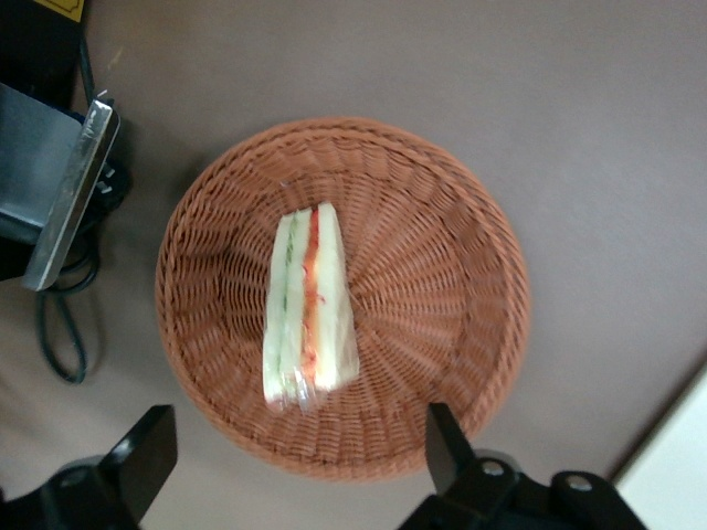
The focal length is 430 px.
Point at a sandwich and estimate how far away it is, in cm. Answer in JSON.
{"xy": [310, 356], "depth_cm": 27.0}
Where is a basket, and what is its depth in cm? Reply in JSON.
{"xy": [438, 282], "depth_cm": 35.6}
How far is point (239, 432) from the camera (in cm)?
37.0
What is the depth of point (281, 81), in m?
0.353
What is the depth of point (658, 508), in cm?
38.6
